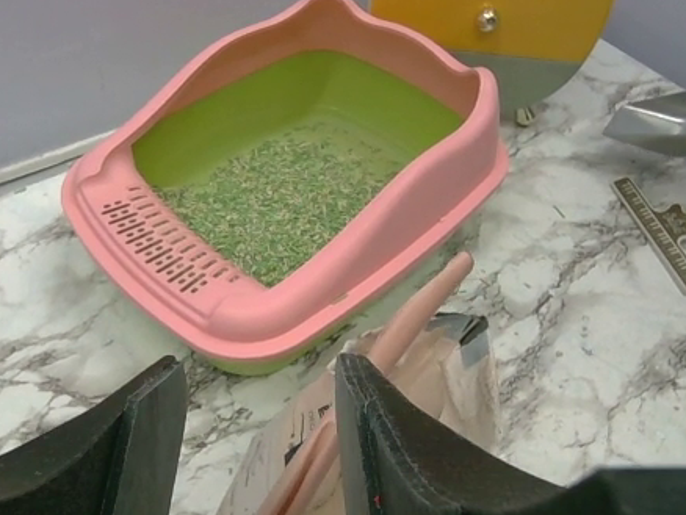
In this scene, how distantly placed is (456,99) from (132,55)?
13.57 inches

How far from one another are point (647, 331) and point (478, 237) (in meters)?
0.17

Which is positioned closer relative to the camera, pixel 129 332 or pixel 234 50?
pixel 129 332

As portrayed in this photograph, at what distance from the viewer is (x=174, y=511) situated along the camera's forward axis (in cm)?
42.7

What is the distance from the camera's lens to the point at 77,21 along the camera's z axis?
59.5 centimetres

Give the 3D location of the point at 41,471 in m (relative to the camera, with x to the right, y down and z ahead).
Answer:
(-0.038, 0.027, 0.072)

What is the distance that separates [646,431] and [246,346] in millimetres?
326

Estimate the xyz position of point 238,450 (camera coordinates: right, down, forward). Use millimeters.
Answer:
(-80, 148, 460)

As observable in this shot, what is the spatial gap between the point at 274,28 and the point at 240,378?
33.2cm

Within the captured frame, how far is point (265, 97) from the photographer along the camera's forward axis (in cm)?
66.1

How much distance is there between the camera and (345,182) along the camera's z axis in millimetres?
646

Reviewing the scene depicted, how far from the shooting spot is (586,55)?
650 mm

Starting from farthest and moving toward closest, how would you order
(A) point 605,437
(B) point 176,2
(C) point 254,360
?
(B) point 176,2 > (A) point 605,437 > (C) point 254,360

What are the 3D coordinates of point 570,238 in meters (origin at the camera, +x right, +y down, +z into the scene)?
(0.224, -0.018, 0.630)

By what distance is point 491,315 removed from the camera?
0.56 meters

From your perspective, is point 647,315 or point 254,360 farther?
point 647,315

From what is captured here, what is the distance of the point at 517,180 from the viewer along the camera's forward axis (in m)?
0.68

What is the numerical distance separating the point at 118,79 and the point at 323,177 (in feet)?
0.82

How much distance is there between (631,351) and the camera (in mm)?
548

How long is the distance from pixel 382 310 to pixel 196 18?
15.09 inches

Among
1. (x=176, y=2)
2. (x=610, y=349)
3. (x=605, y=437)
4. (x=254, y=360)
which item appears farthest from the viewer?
(x=176, y=2)

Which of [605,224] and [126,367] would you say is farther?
[605,224]

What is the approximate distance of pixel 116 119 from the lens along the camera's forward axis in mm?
693
